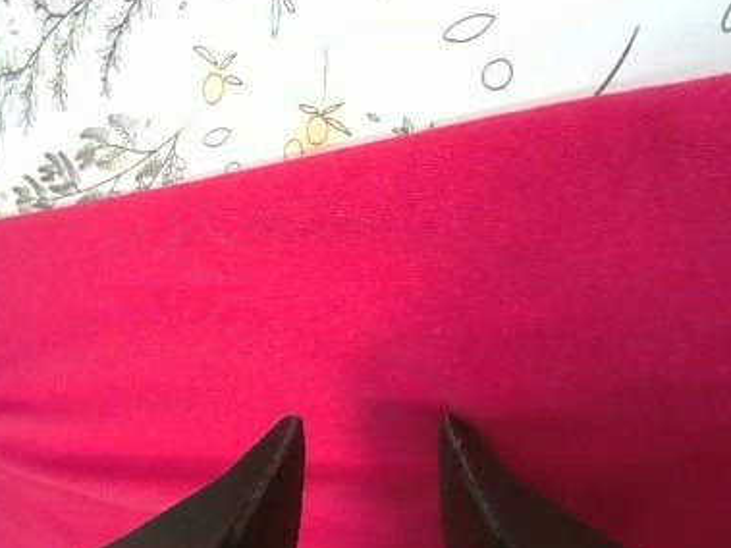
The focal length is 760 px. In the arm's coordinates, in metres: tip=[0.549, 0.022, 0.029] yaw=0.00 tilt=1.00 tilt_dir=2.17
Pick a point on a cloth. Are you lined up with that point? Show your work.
Cloth: pixel (699, 300)
Where the gripper would land if lowered vertically: (408, 423)
Gap right in the image ~ 0.059 m
Gap up in the image ~ 0.028 m
Image right, in the arm's axes = (cos(yaw), sin(yaw)) = (cos(0.00), sin(0.00)) = (1.000, 0.000)
Image up, in the arm's axes = (-sin(yaw), cos(yaw)) = (0.000, 1.000)
Move = gap right * image right + gap up * image up = 0.059 * (1.000, 0.000) + 0.028 * (0.000, 1.000) = (0.059, 0.028) m
Target = tip + move = (0.549, 0.022) + (0.059, 0.028) = (0.608, 0.050) m
Length of the move = sqrt(0.059**2 + 0.028**2) = 0.065 m
Lined up (within 0.02 m)? 0.065 >= 0.02, so no
